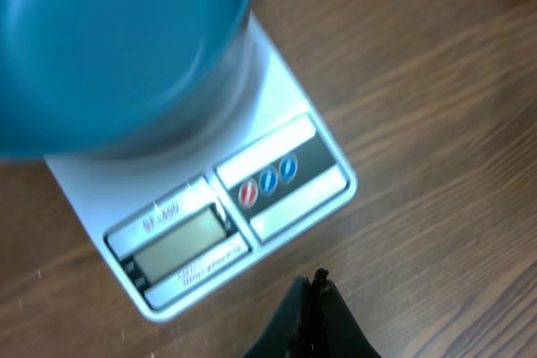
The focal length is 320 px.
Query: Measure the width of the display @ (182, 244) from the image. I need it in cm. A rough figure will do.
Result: 2cm
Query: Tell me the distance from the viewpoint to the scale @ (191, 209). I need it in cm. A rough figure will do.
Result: 19cm
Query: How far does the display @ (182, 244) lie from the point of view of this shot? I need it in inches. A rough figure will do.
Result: 7in
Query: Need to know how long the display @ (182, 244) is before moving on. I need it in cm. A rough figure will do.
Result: 5cm
